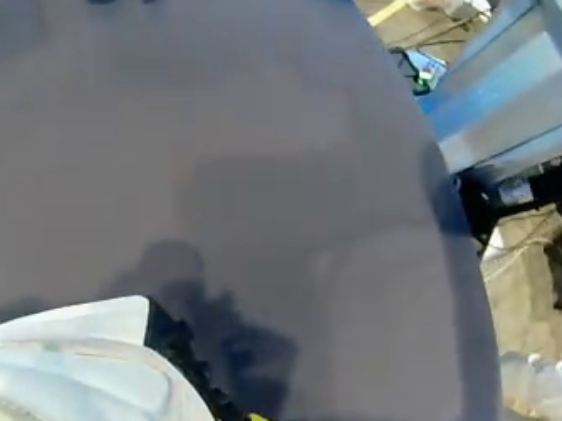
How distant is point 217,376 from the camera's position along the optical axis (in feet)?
1.16

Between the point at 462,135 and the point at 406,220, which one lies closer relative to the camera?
the point at 406,220

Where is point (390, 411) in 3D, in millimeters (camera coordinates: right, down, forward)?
(155, 253, 398)

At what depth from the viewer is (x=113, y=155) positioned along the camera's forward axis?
383mm

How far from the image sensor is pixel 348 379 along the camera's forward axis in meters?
0.39

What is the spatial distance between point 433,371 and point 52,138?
590 mm

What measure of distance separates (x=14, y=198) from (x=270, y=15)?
44.8cm

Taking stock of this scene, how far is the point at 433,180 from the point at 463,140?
39.2 centimetres

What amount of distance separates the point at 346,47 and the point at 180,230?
15.22 inches

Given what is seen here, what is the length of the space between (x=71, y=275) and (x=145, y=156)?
0.531 feet

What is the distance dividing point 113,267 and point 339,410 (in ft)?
1.04

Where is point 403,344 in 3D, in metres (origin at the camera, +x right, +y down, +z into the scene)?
(0.167, 0.167, 0.425)

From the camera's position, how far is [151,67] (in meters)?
0.42

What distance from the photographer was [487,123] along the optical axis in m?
0.70

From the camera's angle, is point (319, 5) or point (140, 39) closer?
point (140, 39)

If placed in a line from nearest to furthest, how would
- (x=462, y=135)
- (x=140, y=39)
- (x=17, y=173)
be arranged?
1. (x=17, y=173)
2. (x=140, y=39)
3. (x=462, y=135)

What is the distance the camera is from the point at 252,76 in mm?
459

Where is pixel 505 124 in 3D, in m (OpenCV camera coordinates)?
(0.509, -0.216, 0.670)

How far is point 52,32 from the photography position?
15.88 inches

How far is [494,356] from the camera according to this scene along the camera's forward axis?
46.9cm

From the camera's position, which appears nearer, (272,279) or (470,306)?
(272,279)

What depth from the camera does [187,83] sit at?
0.43 meters

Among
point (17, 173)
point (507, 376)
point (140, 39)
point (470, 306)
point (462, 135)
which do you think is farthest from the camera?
point (507, 376)
